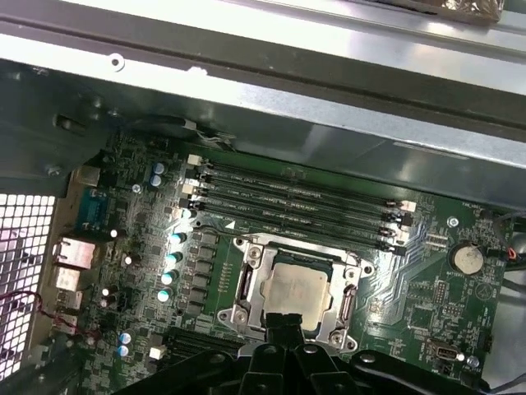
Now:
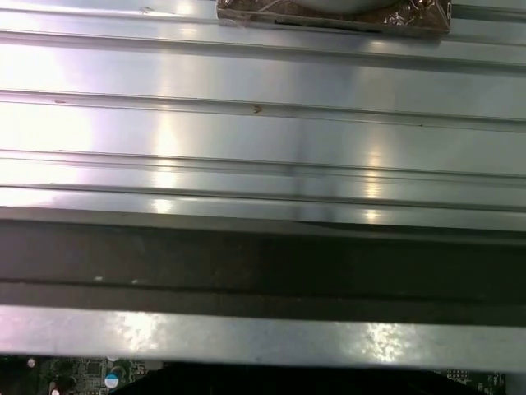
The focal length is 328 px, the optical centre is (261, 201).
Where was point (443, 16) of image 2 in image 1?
[495, 6]
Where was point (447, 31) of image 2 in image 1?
[497, 20]
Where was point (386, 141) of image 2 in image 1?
hidden
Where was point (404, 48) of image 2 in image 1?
[455, 31]
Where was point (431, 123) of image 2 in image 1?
hidden
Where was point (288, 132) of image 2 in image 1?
hidden
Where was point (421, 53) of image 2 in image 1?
[469, 38]
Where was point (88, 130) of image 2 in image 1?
hidden
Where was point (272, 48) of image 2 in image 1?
[341, 17]
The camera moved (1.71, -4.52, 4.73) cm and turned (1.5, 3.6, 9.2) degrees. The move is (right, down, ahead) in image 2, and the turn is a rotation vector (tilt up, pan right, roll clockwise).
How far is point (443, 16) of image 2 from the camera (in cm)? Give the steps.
In image 1: (495, 6)
Lens distortion: small
Corrected for the turn = (495, 6) rotated by (-1.5, -3.6, -9.2) degrees = (431, -7)
Parallax in y = -7 - 16 = -23 px
Pixels from centre = -7 - 201 = -208 px
Depth = (focal length * move down - pixels from centre * move ahead) / parallax = (328 * (-4.52) - (-208) * 4.73) / (-23) = (-1482.56 - (-983.84)) / (-23) = -498.72 / (-23) = 21.7 cm
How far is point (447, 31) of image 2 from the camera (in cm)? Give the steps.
In image 1: (497, 20)
Lens distortion: small
Corrected for the turn = (497, 20) rotated by (-1.5, -3.6, -9.2) degrees = (435, 6)
Parallax in y = 6 - 31 = -25 px
Pixels from centre = 6 - 201 = -195 px
Depth = (focal length * move down - pixels from centre * move ahead) / parallax = (328 * (-4.52) - (-195) * 4.73) / (-25) = (-1482.56 - (-922.35)) / (-25) = -560.21 / (-25) = 22.4 cm
